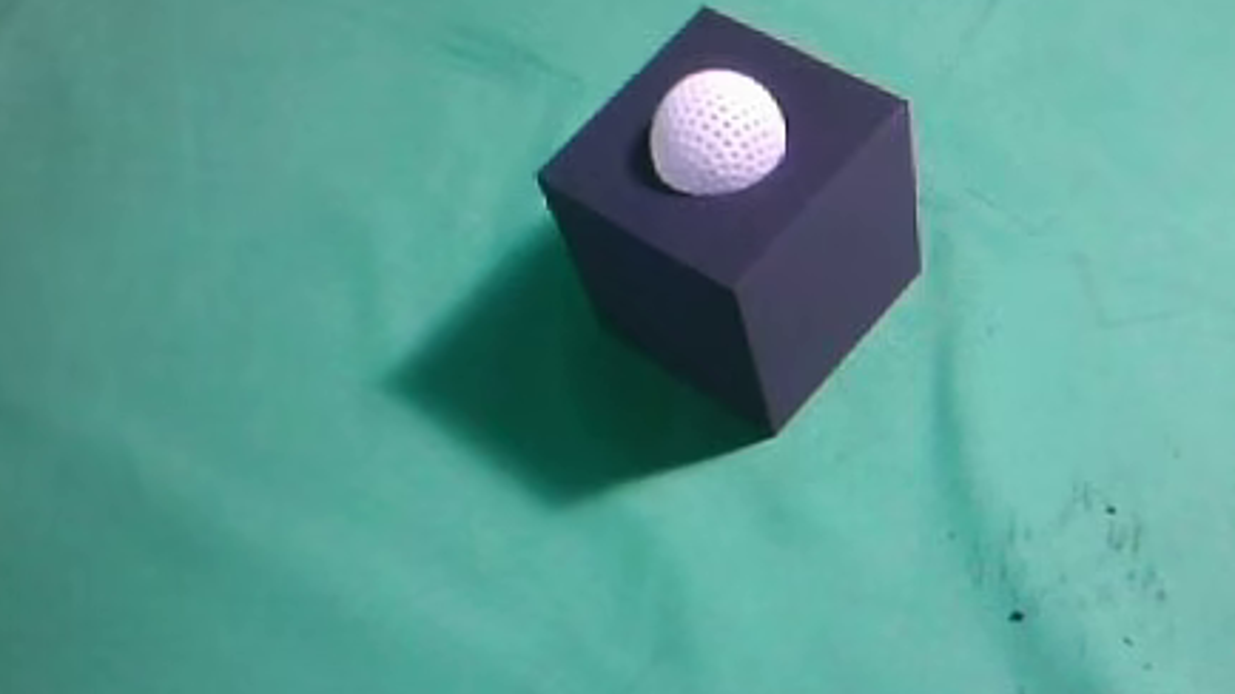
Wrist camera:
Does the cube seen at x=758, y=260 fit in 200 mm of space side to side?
Yep
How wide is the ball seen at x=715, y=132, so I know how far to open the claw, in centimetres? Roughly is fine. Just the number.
4
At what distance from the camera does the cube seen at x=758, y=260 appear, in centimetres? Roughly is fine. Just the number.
38
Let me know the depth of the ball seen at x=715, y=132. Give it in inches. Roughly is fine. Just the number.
15
